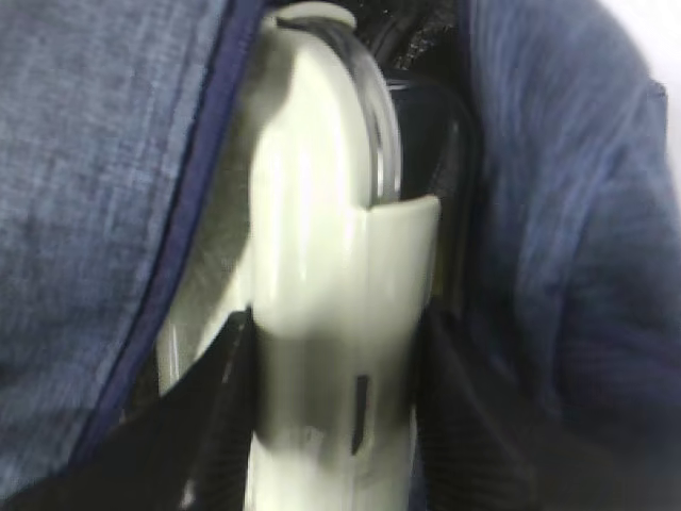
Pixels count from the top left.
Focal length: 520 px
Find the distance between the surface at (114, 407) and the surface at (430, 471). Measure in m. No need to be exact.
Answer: 0.08 metres.
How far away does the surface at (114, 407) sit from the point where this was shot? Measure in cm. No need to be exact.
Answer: 13 centimetres.
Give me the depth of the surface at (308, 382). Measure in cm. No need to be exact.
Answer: 10 centimetres.
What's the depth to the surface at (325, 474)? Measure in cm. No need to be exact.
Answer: 10 centimetres.
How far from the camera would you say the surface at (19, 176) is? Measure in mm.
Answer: 90 millimetres.
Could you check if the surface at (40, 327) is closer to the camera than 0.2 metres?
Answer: Yes.
